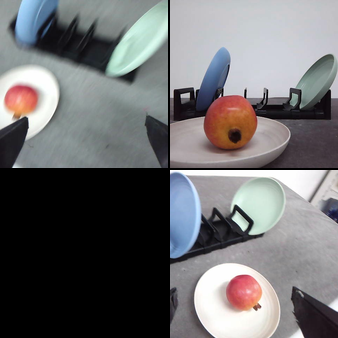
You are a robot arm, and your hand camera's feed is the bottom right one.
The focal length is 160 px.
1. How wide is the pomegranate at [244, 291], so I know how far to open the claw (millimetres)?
83 mm
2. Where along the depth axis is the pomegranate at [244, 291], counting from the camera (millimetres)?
339 mm
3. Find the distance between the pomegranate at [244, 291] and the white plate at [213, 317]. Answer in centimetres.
8.9 cm
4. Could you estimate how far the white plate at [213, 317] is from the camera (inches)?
13.8 in
